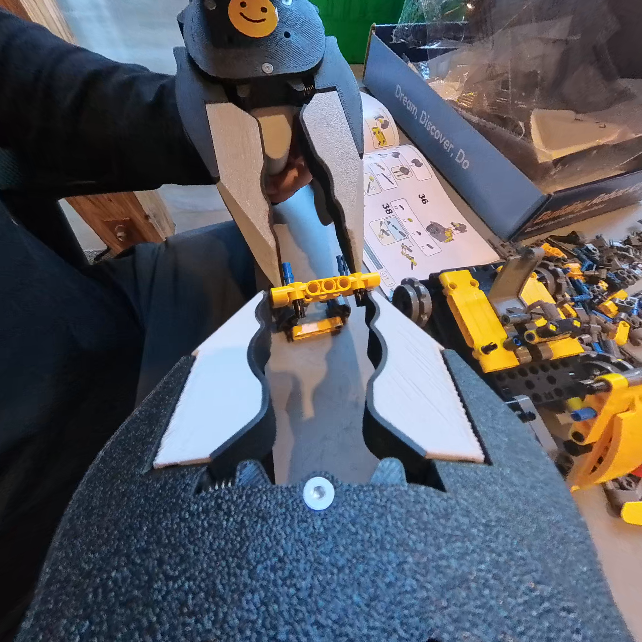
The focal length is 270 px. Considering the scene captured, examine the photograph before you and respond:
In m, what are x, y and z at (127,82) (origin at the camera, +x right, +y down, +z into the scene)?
(-0.163, -0.202, 0.228)

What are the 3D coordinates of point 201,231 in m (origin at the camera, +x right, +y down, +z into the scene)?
(-0.159, -0.118, 0.358)

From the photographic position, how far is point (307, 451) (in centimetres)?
16.8

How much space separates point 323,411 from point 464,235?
0.219 metres

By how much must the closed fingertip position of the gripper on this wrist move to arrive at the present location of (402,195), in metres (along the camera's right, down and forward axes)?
(0.084, -0.115, 0.124)

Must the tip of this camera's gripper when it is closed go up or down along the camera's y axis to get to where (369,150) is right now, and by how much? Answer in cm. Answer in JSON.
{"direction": "up", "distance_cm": 18.1}

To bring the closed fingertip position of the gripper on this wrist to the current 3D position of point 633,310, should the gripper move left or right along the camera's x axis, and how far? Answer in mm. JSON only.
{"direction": "right", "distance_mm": 271}

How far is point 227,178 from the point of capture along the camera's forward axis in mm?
137

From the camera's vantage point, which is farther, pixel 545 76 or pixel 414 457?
pixel 545 76

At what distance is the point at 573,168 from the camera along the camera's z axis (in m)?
0.226

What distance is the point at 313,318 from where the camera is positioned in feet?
0.697

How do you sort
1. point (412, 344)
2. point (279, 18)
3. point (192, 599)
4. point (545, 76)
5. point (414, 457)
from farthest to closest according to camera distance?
point (545, 76) → point (279, 18) → point (412, 344) → point (414, 457) → point (192, 599)

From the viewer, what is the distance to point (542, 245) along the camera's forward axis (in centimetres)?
26.2

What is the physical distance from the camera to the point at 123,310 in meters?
0.278

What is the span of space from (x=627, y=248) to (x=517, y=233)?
116 millimetres

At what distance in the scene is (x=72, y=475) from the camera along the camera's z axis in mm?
179

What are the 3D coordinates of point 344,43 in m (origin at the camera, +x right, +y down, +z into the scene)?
(0.035, -0.408, 0.396)

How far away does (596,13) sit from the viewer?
0.260m

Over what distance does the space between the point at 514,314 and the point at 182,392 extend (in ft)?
0.625

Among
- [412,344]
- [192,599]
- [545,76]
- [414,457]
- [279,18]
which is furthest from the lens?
[545,76]

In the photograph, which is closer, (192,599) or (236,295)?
(192,599)

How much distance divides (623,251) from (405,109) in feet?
0.911

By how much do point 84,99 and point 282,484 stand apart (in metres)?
0.344

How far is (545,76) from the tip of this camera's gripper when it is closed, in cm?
35.0

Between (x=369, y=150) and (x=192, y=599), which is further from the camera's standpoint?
(x=369, y=150)

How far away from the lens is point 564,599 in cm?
4.0

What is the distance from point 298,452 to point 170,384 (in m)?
0.113
